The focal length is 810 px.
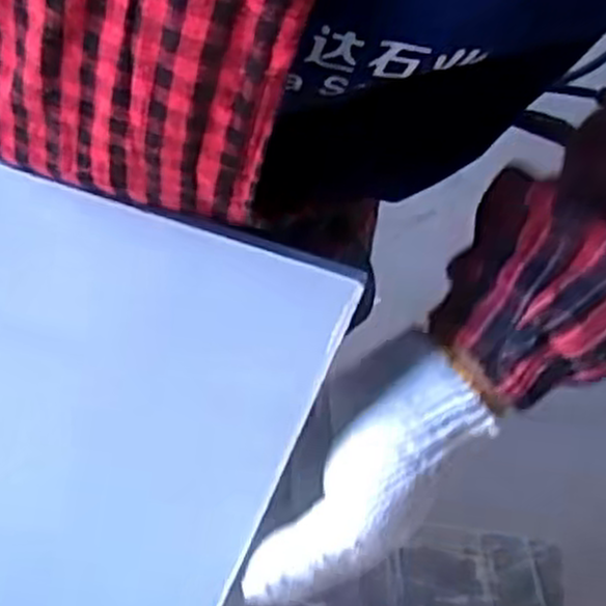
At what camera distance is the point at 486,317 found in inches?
13.13

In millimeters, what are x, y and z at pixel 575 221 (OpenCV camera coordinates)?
(97, -29, 325)

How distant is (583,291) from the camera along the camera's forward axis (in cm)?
32.4

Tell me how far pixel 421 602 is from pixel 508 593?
0.205 ft

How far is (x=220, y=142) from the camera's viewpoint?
223mm

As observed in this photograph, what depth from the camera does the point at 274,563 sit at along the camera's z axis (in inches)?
13.34

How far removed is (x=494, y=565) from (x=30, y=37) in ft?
1.64

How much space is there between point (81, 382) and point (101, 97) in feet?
0.47

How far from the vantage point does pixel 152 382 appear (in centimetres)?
32.3

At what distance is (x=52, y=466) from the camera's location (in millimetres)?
346

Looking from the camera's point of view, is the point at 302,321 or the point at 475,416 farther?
the point at 475,416

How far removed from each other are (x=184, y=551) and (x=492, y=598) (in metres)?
0.31

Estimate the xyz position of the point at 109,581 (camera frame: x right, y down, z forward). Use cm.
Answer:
(-9.1, 13.2, 36.4)

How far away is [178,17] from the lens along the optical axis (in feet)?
0.63

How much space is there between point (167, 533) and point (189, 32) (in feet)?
0.75

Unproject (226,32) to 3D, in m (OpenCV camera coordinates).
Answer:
(-0.019, -0.063, 0.194)

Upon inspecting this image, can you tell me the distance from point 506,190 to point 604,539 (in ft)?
4.22

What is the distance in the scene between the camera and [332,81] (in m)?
0.23

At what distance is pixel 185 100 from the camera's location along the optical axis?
0.21 meters
